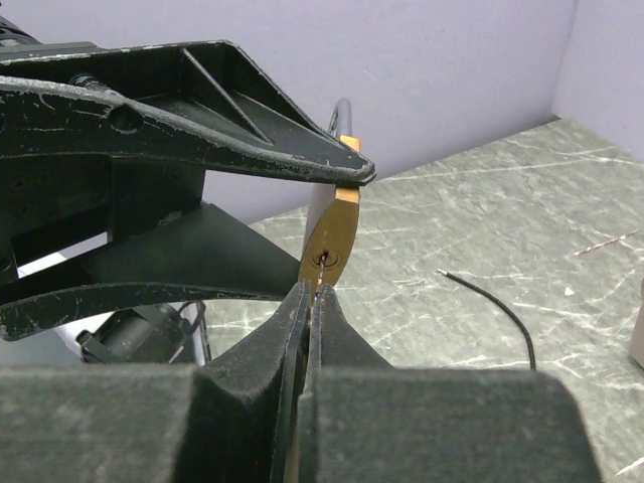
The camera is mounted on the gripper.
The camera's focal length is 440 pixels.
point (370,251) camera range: 62.5 cm
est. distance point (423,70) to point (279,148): 61.3 cm
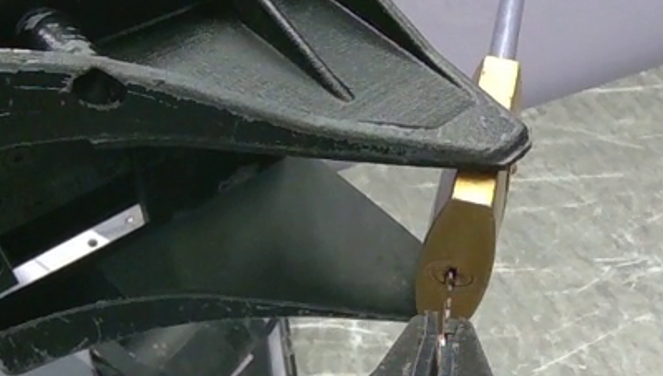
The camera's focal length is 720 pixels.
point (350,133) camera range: 14.3 cm
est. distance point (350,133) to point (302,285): 6.3 cm
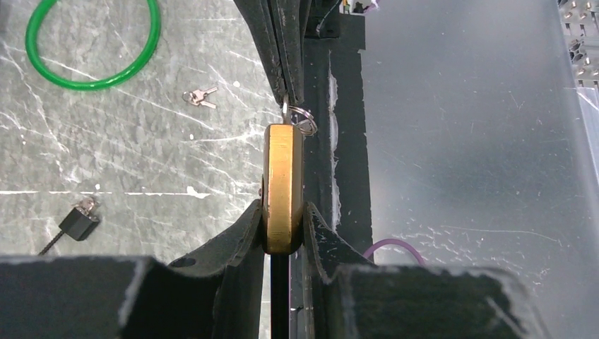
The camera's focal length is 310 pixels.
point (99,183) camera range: 41.7 cm
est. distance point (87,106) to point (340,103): 37.5 cm
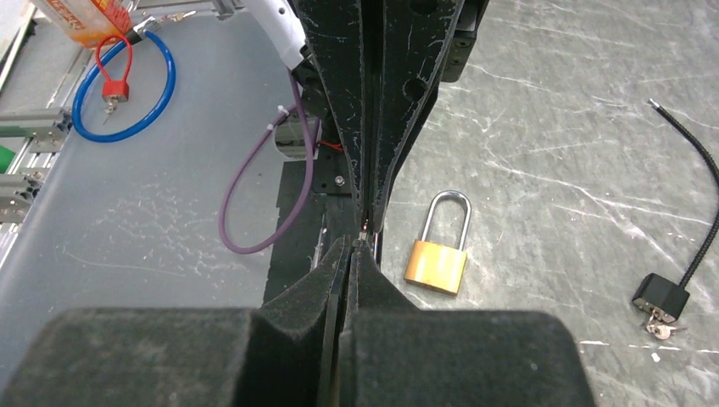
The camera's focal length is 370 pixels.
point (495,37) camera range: 52.2 cm
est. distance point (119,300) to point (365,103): 44.9 cm
